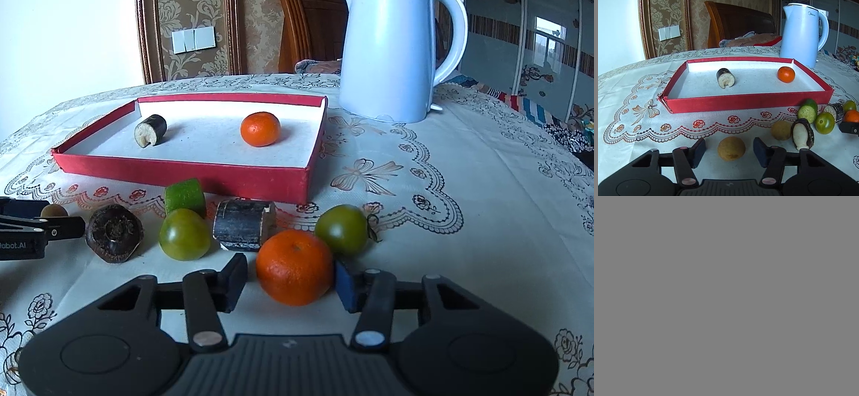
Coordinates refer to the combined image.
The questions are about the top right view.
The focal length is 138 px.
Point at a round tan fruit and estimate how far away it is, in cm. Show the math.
Position in the image: (732, 148)
Endpoints: (717, 151), (745, 145)
Size in the image = √((745 - 717)² + (151 - 145)²) = 29 px
Physical size ≈ 3.2 cm
Depth = focal length · physical size / size in the image = 138 · 3.2 / 29 = 15.2 cm
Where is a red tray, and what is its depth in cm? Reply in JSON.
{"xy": [749, 103], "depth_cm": 21.8}
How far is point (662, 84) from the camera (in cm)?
31.4
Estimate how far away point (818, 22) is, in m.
0.34
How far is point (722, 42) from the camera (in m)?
1.12
